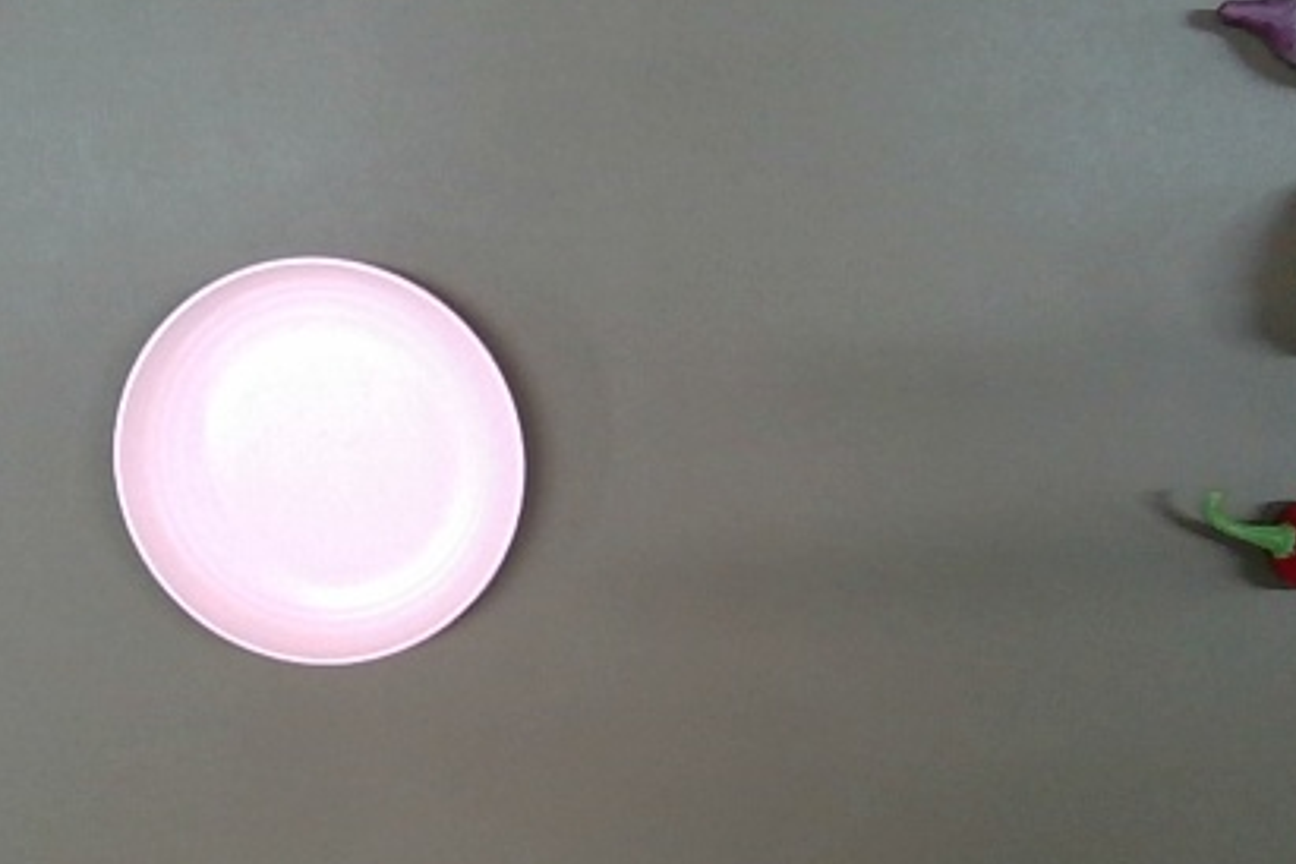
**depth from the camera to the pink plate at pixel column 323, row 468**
60.5 centimeters.

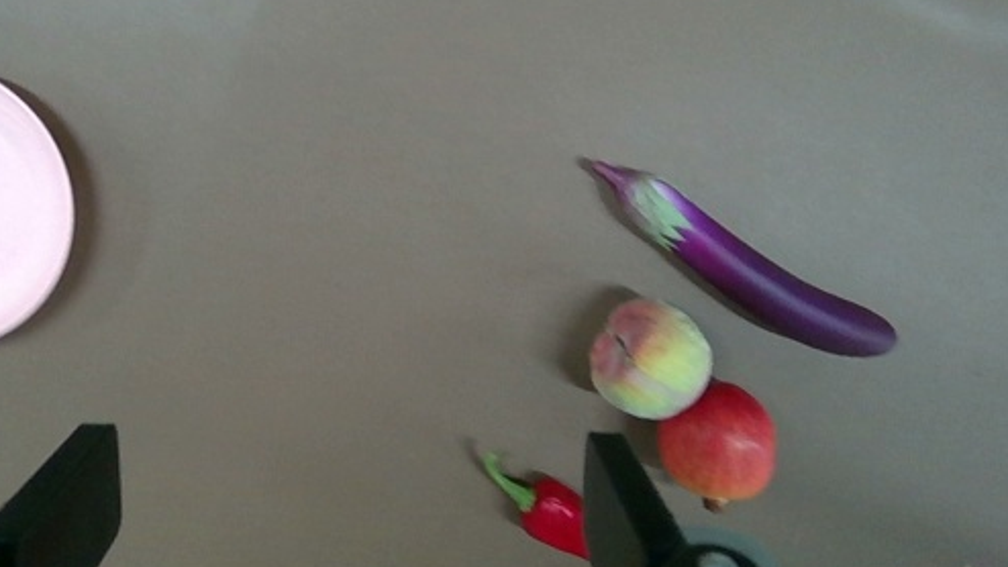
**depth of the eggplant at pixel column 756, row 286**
54.2 centimeters.

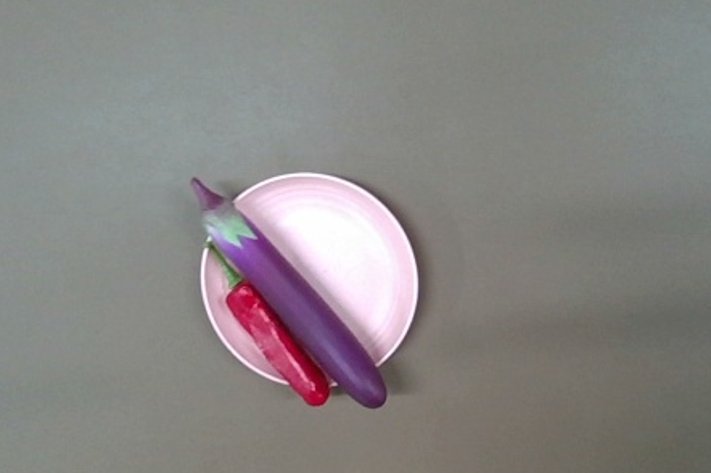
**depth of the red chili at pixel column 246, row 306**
56.0 centimeters.

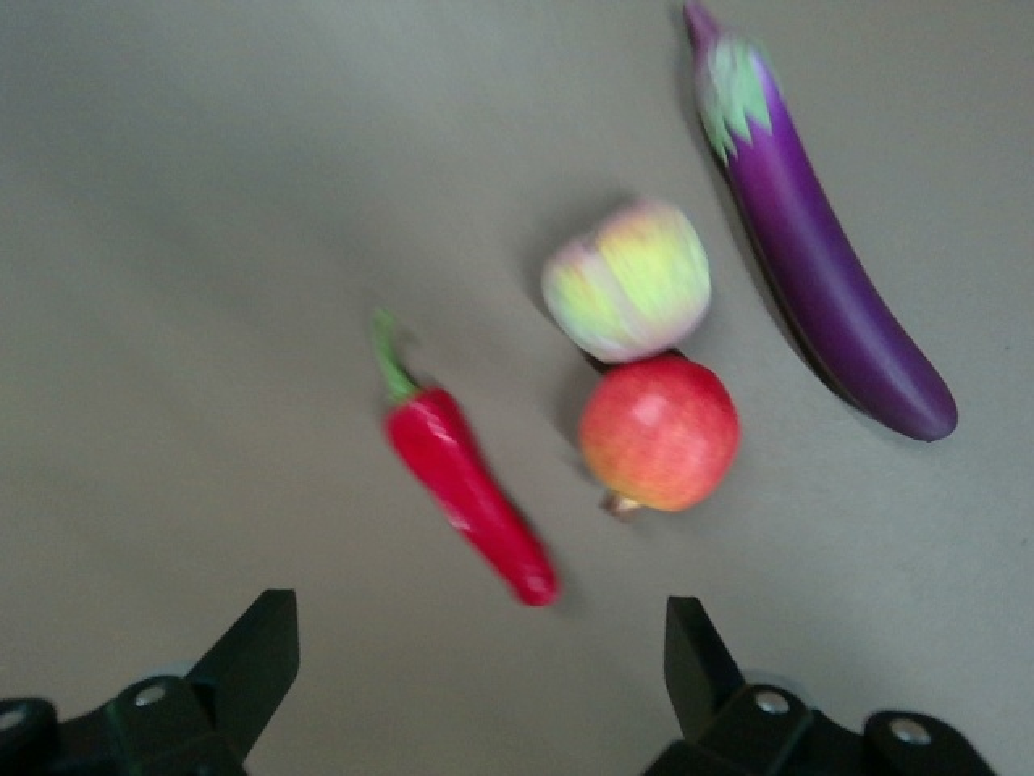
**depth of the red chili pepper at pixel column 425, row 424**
33.8 centimeters.

